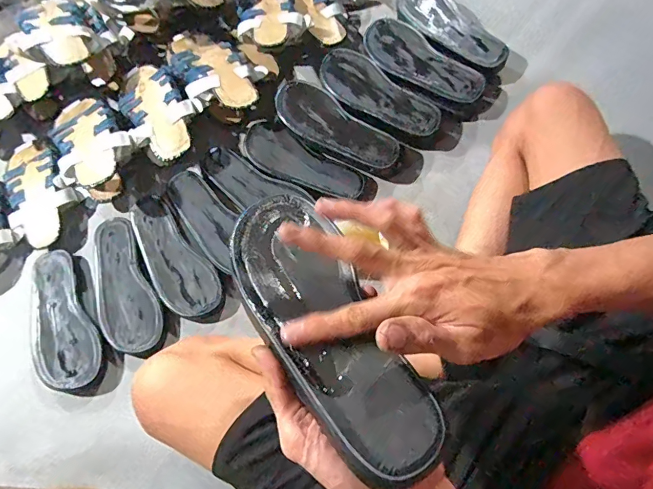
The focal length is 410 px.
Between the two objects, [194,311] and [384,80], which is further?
[384,80]

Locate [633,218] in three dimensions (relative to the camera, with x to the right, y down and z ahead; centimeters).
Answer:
(38.2, -3.3, 50.7)

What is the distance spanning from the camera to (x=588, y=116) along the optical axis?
50.0 centimetres

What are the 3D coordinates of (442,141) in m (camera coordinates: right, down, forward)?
(0.202, -0.178, 0.711)

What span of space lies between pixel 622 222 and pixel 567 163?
10.1cm

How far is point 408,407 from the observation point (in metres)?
0.262

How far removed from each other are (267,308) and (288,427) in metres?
0.083

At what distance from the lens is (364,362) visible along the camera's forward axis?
279 millimetres

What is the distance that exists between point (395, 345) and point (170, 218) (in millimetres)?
541

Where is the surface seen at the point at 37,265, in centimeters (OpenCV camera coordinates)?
(-47.2, 3.4, 67.4)

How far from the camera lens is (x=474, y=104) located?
0.708 m

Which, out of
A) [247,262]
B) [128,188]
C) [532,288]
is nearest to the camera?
[532,288]

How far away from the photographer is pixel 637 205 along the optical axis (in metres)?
0.498

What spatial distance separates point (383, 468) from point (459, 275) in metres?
0.136

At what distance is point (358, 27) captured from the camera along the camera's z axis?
0.816 metres

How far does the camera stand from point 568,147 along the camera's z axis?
1.689 ft

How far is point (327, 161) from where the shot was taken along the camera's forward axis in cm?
72.4

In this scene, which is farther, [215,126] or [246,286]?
[215,126]

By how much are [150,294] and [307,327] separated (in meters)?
0.456

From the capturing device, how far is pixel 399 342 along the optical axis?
0.823 ft

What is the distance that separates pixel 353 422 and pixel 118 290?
529mm

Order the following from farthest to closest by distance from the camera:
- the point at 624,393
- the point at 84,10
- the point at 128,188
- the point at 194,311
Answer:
1. the point at 84,10
2. the point at 128,188
3. the point at 194,311
4. the point at 624,393

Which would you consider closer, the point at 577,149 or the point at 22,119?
the point at 577,149
